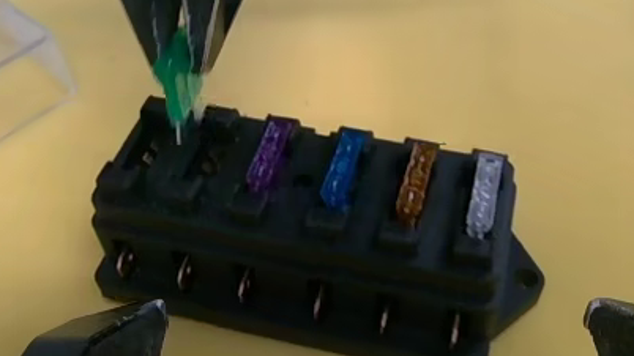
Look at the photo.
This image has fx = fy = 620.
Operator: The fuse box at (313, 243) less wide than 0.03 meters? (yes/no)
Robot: no
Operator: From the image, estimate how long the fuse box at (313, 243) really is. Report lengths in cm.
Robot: approximately 11.5 centimeters
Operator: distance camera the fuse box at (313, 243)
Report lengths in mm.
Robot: approximately 140 millimeters
